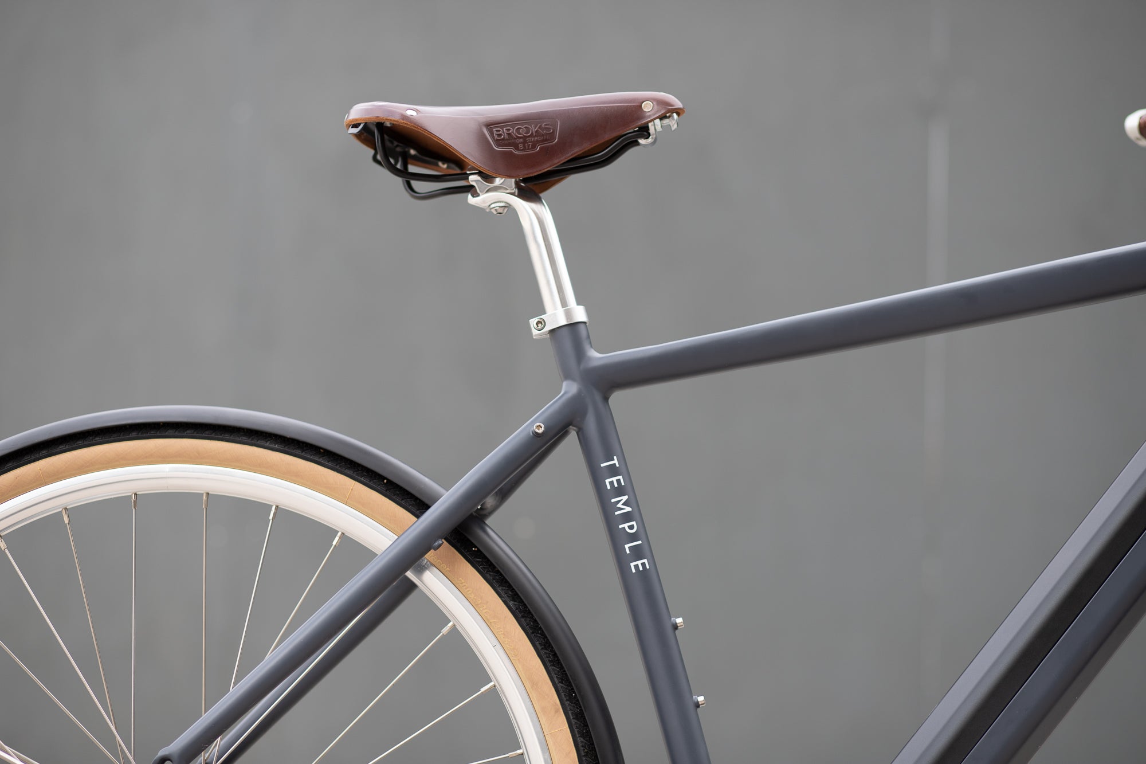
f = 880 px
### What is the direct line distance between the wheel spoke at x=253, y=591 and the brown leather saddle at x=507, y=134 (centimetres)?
41.9 cm

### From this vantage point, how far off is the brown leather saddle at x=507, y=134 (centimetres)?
73.4 cm

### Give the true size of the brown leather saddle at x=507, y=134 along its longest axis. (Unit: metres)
0.275 m

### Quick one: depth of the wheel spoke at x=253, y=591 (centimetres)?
67.5 cm

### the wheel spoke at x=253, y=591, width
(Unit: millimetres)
2 mm

